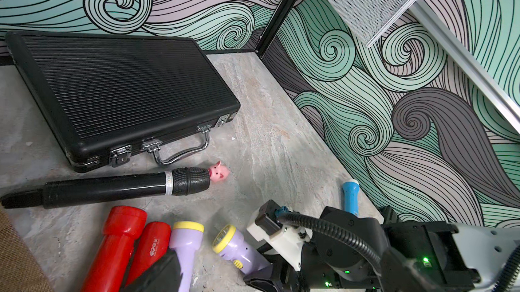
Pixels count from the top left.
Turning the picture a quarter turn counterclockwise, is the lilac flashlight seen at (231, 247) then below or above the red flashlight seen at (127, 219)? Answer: above
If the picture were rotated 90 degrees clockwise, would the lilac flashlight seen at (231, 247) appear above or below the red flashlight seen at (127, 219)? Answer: below
